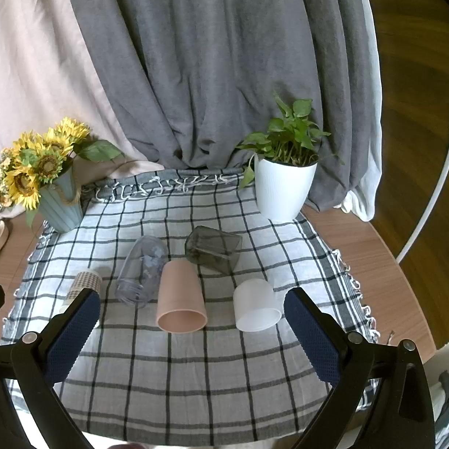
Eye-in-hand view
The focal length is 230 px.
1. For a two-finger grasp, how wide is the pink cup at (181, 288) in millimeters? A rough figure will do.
65 millimeters.
